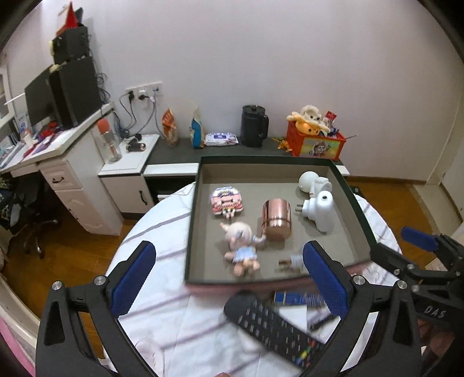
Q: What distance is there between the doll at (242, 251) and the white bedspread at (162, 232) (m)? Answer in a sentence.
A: The segment joining the doll at (242, 251) and the white bedspread at (162, 232) has a length of 0.137m.
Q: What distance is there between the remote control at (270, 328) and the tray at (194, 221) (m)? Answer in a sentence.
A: The segment joining the remote control at (270, 328) and the tray at (194, 221) has a length of 0.177m.
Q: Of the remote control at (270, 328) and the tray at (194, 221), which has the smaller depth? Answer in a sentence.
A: Comparing how far the remote control at (270, 328) and the tray at (194, 221) are from the camera, the nearer is the remote control.
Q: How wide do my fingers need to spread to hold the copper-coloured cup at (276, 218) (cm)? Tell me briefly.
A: Width-wise, the copper-coloured cup at (276, 218) comes in at 4.4cm.
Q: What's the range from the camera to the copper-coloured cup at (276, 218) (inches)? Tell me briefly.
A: The copper-coloured cup at (276, 218) is at a depth of 9.9in.
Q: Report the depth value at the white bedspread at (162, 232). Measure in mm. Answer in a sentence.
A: The camera is separated from the white bedspread at (162, 232) by 278mm.
